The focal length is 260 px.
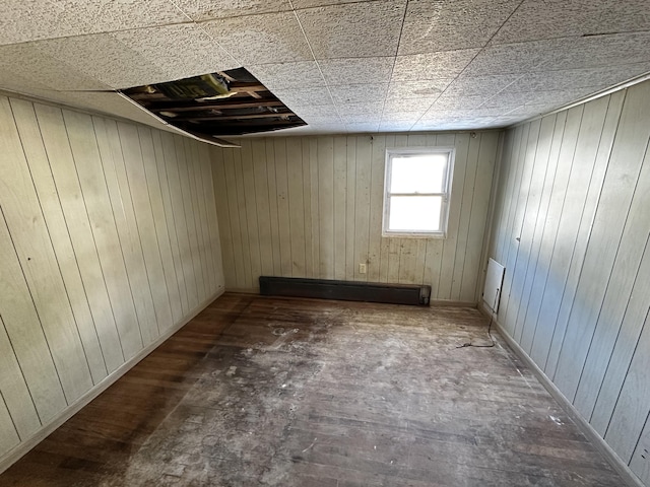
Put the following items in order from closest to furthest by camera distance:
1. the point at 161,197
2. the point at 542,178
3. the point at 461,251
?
the point at 542,178
the point at 161,197
the point at 461,251

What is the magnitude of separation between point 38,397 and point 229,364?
1.22 m

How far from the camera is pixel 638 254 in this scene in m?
1.42

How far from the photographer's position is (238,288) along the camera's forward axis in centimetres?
394

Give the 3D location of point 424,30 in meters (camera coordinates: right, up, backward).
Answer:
(0.36, 0.77, -0.95)

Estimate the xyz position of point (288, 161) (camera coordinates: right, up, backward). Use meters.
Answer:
(-0.46, 1.05, -3.38)

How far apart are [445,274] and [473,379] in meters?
1.43

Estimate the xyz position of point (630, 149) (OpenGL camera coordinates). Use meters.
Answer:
(1.73, 0.53, -1.49)

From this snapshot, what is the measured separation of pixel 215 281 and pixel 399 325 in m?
2.53

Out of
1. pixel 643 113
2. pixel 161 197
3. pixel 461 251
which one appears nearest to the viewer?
pixel 643 113

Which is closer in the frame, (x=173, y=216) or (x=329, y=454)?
(x=329, y=454)

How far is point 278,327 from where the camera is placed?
9.94 ft

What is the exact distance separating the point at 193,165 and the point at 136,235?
3.77 feet

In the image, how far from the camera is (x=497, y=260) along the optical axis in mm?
2977

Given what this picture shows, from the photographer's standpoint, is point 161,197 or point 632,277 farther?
point 161,197

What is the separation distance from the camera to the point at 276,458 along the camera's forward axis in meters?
1.60

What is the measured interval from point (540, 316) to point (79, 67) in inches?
133

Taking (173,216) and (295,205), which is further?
(295,205)

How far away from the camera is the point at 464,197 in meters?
3.13

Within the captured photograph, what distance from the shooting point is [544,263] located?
85.7 inches

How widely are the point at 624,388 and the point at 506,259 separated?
149 cm

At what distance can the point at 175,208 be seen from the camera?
288 centimetres

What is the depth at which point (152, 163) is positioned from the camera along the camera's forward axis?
257 cm
